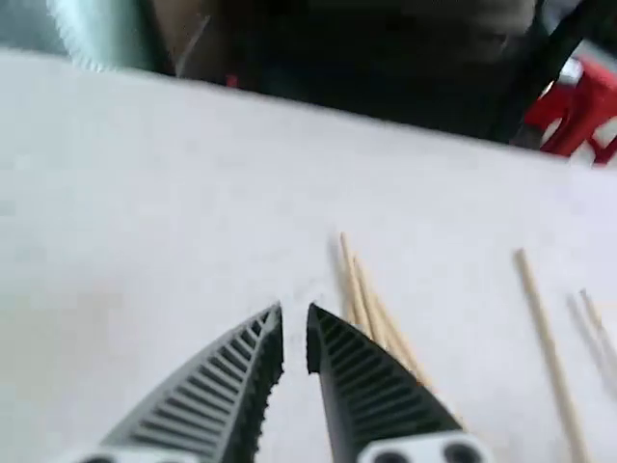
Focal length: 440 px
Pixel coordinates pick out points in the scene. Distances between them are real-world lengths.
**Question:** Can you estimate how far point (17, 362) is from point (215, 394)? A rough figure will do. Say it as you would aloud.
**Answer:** Two hundred two millimetres.

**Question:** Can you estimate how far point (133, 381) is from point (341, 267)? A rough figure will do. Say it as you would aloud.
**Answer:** One hundred forty-three millimetres.

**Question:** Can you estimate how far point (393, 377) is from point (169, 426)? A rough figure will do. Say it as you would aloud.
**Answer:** Forty-nine millimetres.

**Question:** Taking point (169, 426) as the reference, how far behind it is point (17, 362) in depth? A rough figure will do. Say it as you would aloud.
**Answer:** One hundred fifty-three millimetres.

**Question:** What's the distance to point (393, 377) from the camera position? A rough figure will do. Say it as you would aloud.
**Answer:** One hundred millimetres.

